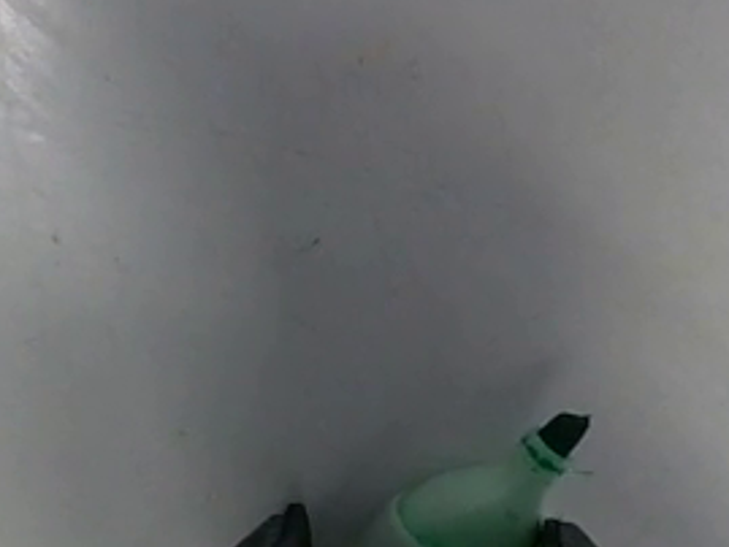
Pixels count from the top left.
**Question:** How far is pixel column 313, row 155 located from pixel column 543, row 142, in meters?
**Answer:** Approximately 0.027 meters

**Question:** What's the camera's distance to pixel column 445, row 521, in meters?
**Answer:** Approximately 0.142 meters

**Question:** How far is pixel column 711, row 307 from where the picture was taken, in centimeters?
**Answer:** Approximately 14.1 centimeters

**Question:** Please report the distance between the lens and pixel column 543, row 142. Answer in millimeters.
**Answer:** Approximately 128 millimeters

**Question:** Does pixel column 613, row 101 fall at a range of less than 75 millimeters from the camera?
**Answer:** No

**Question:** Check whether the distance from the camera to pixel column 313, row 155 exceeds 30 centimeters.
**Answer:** No

